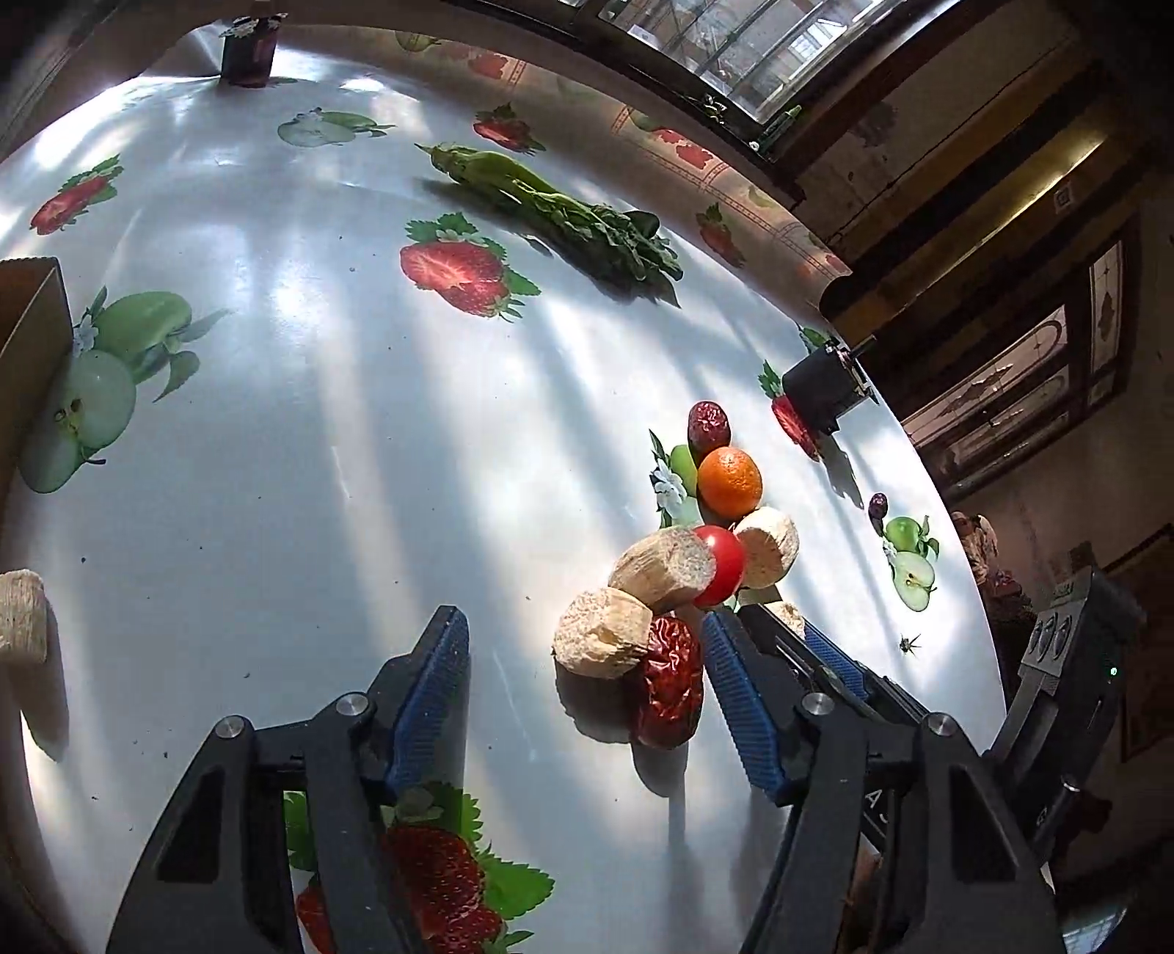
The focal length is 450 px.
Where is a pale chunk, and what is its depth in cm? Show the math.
Location: (602, 643)
Opposite edges: (590, 677), (616, 589)
Apparent size = sqrt((616 - 590)**2 + (677 - 589)**2) = 92 px
True size ~ 2.7 cm
Depth = focal length * true size / apparent size = 450 * 2.7 / 92 = 13.2 cm
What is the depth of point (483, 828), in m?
0.10
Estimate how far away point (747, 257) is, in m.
0.47
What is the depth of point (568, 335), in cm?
21.6
